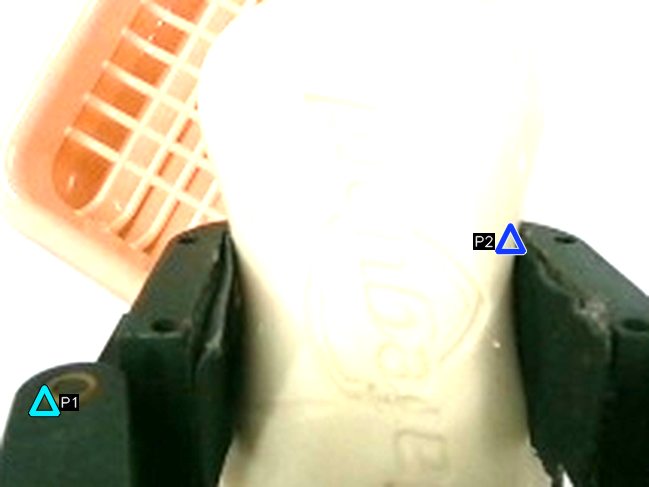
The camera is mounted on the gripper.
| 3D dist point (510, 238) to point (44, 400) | 6.0 centimetres |
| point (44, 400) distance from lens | 6.5 centimetres |
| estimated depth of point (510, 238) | 8.8 centimetres |
